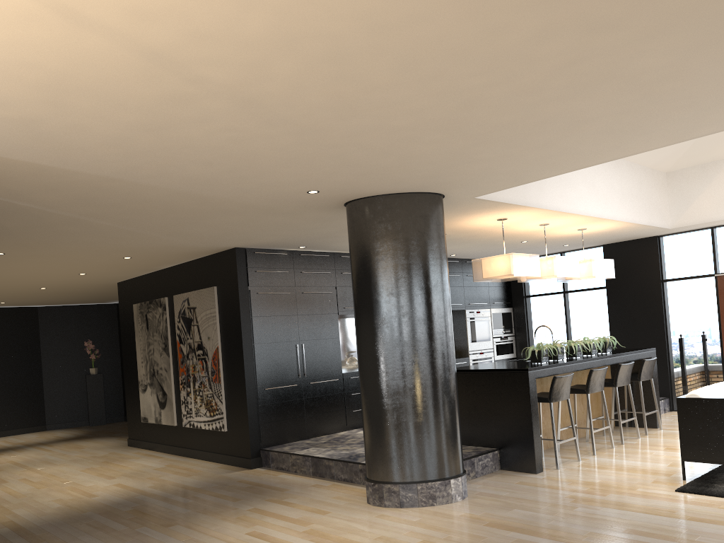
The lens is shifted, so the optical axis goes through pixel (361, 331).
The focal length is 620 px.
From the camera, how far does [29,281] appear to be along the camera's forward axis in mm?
9471

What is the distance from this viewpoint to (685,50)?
2939 mm

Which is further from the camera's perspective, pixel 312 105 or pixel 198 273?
pixel 198 273

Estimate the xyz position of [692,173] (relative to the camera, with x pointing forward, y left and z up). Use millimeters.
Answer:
(8787, -4653, 2221)

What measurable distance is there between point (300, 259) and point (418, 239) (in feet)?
10.4

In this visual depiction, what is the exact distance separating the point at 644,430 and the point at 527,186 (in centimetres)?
388

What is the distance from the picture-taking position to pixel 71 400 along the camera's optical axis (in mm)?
13921

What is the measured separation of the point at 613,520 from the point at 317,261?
5.17 m

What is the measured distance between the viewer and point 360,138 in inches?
152

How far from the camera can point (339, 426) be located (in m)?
8.61

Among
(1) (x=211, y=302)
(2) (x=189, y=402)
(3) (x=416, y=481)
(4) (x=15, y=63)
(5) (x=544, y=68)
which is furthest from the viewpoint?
(2) (x=189, y=402)

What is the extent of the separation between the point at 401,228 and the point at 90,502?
431 cm

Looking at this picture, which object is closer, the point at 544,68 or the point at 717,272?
the point at 544,68

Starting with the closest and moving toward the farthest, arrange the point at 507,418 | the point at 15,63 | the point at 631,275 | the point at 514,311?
the point at 15,63 → the point at 507,418 → the point at 631,275 → the point at 514,311

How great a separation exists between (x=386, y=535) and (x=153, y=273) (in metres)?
6.21

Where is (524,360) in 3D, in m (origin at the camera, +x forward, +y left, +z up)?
(8.10, -2.11, -0.38)

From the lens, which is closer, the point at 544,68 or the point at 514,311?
the point at 544,68

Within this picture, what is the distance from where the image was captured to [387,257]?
5.45 meters

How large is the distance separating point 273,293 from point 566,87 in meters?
5.27

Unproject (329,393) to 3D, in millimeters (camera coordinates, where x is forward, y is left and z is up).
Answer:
(8533, 440, -850)

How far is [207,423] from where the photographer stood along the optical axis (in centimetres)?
833

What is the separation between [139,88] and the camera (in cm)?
289

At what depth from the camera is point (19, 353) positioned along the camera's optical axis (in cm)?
1340
